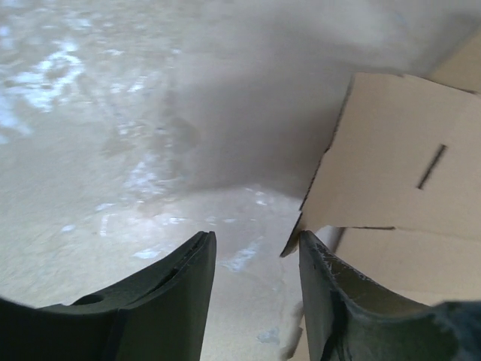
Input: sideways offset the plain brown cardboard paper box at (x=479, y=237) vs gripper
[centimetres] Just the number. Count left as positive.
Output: -14.9
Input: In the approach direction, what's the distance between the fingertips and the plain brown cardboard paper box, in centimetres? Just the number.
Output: 3.9
